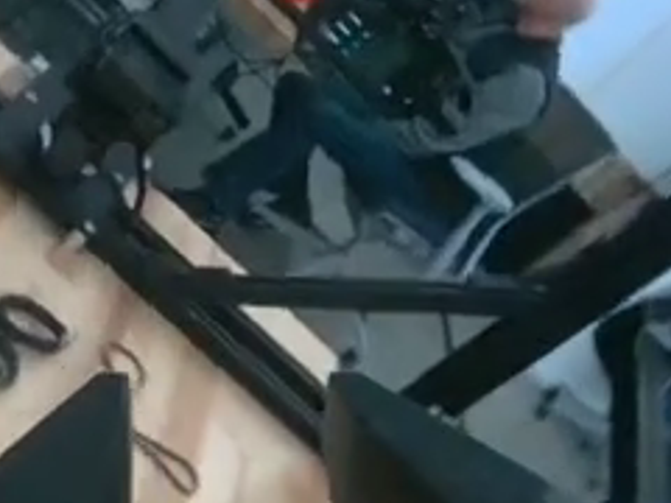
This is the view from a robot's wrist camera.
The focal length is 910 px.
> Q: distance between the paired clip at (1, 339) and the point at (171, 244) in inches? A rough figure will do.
11 inches
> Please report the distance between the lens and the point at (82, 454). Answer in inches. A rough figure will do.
3 inches
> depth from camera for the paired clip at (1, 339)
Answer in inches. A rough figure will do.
22 inches
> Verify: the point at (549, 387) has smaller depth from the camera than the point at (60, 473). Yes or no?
No
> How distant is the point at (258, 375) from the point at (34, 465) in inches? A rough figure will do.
28 inches
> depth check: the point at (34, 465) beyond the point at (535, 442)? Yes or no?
No
